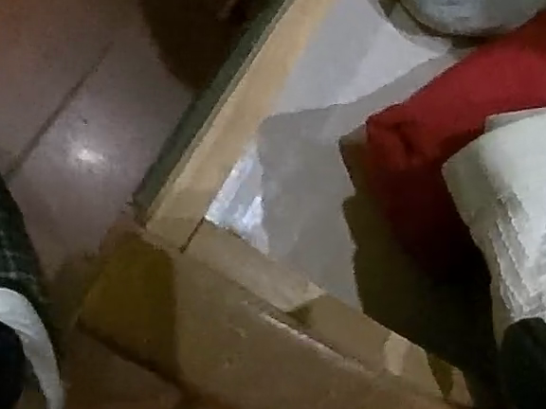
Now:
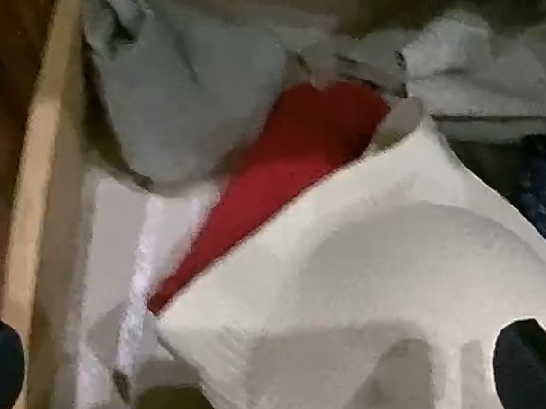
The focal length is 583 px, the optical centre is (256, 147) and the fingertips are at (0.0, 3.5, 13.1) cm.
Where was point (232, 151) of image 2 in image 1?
[492, 28]
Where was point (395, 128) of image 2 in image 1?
out of view
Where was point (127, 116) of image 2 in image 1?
out of view
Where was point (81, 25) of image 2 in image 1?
out of view
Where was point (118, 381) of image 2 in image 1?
[269, 190]
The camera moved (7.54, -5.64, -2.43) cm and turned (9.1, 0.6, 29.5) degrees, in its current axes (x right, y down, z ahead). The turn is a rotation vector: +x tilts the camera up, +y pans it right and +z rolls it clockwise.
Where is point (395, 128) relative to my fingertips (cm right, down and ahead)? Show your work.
In image 1: out of view, so can't triangulate
Estimated depth ~ 22.2 cm
Right of the camera = (x - centre x) * depth / focal length = (395 - 256) * 22.2 / 583 = 5.3 cm
Down from the camera = (y - centre y) * depth / focal length = (128 - 147) * 22.2 / 583 = -0.7 cm
From the fingertips = (right, down, depth) - fingertips = (5.3, -0.7, 22.2) - (0.0, 3.5, 13.1) = (5.3, -4.2, 9.1) cm
Between the fingers? no
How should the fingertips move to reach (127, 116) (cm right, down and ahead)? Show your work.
In image 1: out of view, so can't triangulate
Estimated depth ~ 22.4 cm
Right of the camera = (x - centre x) * depth / focal length = (127 - 256) * 22.4 / 583 = -5.0 cm
Down from the camera = (y - centre y) * depth / focal length = (116 - 147) * 22.4 / 583 = -1.2 cm
From the fingertips = (right, down, depth) - fingertips = (-5.0, -1.2, 22.4) - (0.0, 3.5, 13.1) = (-5.0, -4.7, 9.3) cm
Between the fingers? no
